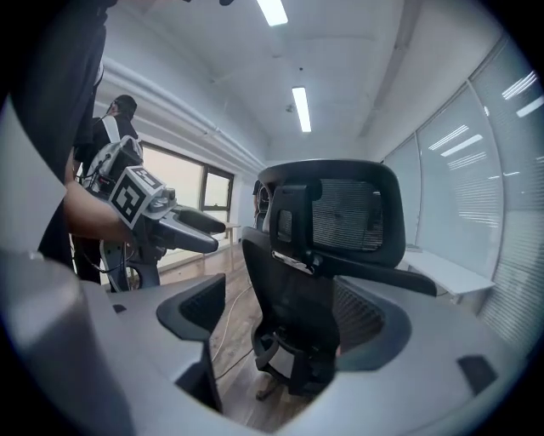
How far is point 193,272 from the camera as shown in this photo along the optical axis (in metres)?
1.56

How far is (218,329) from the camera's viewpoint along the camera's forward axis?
80.4cm

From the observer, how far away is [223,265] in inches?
77.46

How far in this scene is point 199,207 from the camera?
2.47m

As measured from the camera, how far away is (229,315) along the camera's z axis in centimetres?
98.7

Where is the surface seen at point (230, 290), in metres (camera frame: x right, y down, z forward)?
(-0.504, 0.897, 1.364)

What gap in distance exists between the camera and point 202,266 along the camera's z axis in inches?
69.87

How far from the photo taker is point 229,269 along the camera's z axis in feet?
6.13

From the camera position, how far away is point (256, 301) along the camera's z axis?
48.96 inches

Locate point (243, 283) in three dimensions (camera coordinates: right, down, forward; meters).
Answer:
(-0.389, 0.901, 1.553)

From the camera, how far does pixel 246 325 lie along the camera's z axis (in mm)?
908

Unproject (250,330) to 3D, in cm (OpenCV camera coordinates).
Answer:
(-19.1, 96.9, 85.8)
